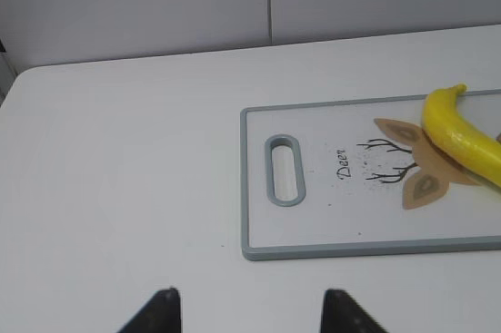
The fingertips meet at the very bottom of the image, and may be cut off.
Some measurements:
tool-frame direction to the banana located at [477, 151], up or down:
down
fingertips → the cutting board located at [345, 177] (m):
0.373
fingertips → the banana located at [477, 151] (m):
0.399
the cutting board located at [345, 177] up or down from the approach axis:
down
